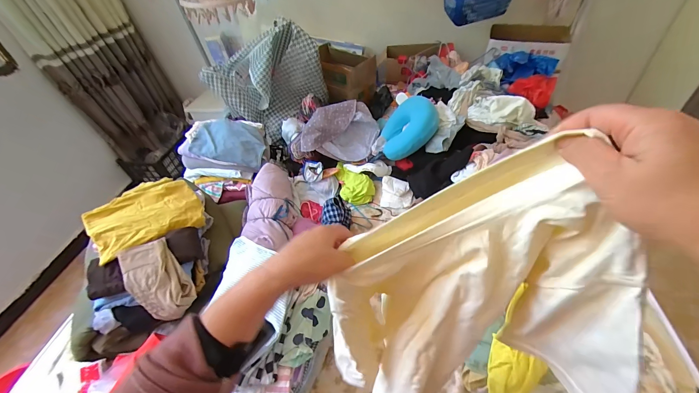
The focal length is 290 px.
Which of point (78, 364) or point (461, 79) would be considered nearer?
point (78, 364)

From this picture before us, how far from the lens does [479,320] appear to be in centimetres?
34.1

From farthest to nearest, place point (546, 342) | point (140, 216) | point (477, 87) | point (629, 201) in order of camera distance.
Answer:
1. point (477, 87)
2. point (140, 216)
3. point (546, 342)
4. point (629, 201)

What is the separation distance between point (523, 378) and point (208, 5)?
187.4cm

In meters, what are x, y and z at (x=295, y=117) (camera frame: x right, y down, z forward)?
(-0.265, -0.390, 1.447)

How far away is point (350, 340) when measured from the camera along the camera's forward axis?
427 millimetres

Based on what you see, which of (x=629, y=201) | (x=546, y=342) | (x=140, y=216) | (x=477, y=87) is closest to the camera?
(x=629, y=201)

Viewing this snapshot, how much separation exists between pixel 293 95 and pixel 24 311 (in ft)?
5.437

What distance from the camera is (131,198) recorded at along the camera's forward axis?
85.5 cm

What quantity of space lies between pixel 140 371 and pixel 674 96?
97.30 inches

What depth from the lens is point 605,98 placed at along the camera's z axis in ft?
6.053

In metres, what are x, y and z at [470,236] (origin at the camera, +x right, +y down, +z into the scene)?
(0.119, 0.040, 0.291)

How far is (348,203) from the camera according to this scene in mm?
1176

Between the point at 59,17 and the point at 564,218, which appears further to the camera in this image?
the point at 59,17

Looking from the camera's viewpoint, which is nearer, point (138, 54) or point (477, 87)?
point (477, 87)

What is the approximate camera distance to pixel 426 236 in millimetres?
306

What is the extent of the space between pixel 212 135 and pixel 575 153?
4.049 ft

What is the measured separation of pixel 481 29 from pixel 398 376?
1.767m

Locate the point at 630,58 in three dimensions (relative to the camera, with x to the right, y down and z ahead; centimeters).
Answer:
(163.5, -80.1, 171.4)

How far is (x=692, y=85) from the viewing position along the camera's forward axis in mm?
1522

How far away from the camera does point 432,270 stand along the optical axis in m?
0.353

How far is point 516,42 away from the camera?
1409 mm

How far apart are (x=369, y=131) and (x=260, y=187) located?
0.574 metres
